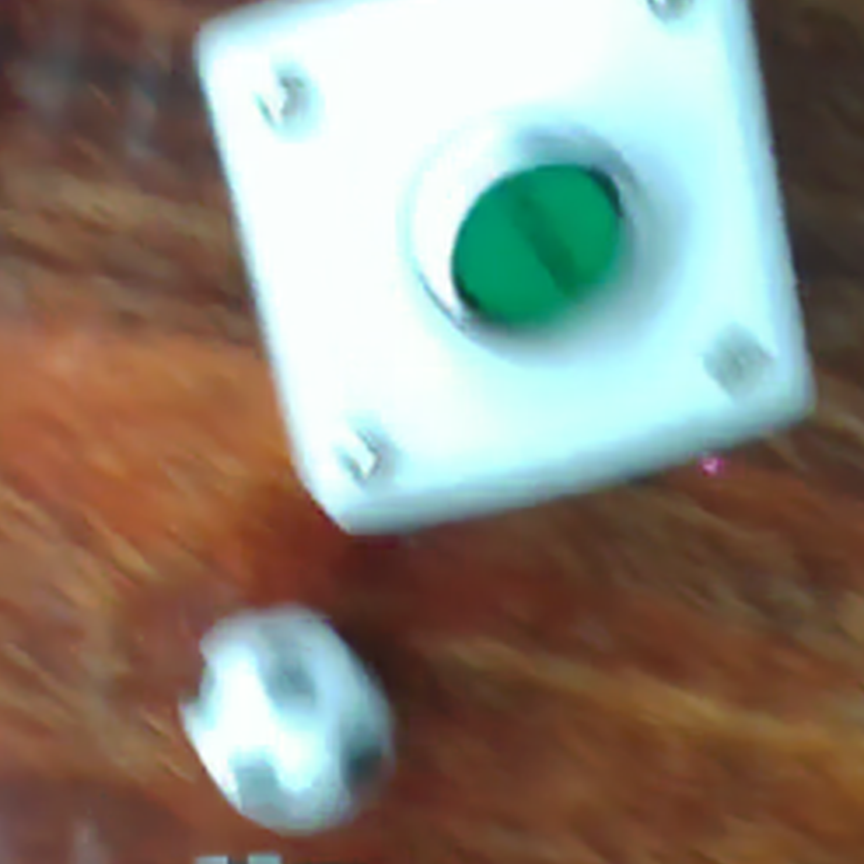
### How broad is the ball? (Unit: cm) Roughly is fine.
The ball: about 4 cm.

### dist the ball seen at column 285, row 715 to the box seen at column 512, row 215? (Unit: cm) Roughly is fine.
The distance is about 11 cm.

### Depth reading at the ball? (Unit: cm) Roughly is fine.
Close to 28 cm.

